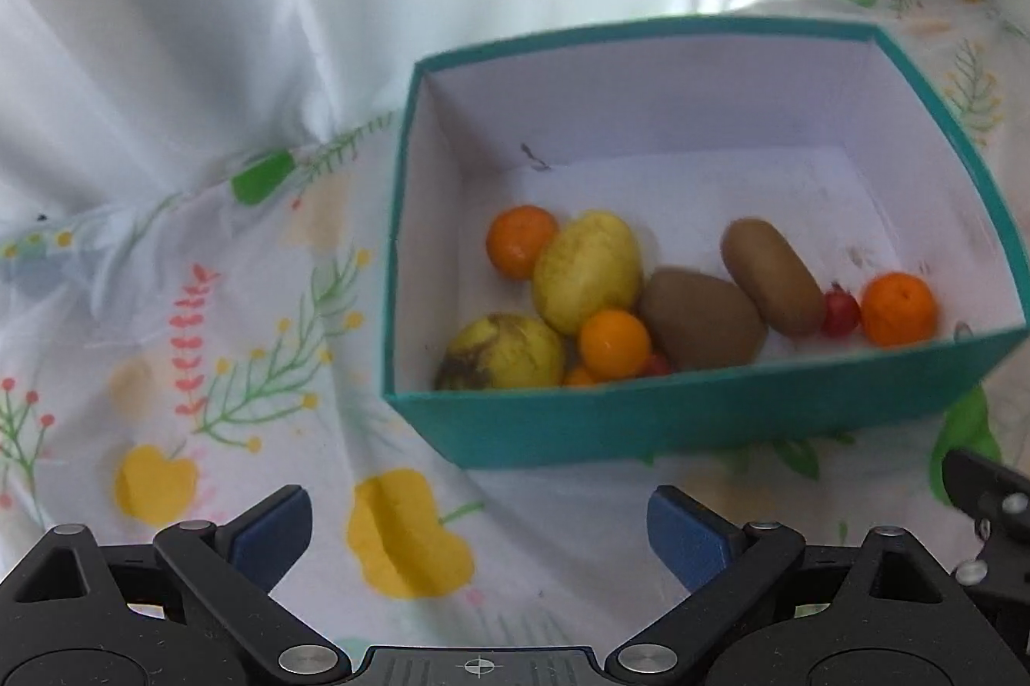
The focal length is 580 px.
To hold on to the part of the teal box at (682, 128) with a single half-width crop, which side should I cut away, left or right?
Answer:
left
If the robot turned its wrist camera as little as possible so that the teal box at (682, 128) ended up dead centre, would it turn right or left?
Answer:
right
